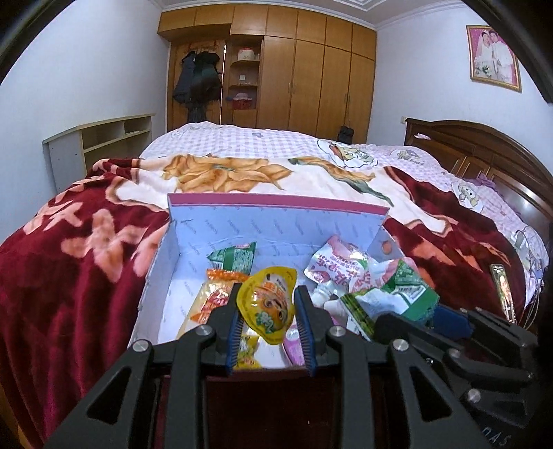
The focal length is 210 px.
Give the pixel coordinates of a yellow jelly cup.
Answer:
[268, 301]

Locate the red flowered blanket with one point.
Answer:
[69,276]

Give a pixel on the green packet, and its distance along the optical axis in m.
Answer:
(397, 294), 0.099 m

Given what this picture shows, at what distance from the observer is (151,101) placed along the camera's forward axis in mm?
2105

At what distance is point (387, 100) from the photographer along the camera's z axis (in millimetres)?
2005

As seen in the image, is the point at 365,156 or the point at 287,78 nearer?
the point at 365,156

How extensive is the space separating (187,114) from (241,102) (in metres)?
0.936

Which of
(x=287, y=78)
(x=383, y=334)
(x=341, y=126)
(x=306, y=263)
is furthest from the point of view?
(x=341, y=126)

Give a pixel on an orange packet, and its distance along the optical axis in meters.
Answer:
(214,297), 0.168 meters

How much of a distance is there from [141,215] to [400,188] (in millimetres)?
751

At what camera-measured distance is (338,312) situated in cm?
21.0

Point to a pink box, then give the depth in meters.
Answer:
(277, 204), 0.237 meters

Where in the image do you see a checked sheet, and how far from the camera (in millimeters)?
[242,138], 860 millimeters

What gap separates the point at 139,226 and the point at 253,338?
0.876 feet

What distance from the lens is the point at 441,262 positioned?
0.794ft

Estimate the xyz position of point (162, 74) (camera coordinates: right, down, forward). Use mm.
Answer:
(-1566, -2416, 2167)

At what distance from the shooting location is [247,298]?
0.099 meters

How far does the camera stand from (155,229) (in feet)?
0.985

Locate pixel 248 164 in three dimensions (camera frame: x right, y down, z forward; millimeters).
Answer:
(-60, -227, 644)

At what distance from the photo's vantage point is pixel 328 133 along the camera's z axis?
261.2 centimetres

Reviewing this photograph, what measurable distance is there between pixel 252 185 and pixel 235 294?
0.381 metres

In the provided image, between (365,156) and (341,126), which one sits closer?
(365,156)

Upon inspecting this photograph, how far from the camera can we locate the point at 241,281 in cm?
19.6
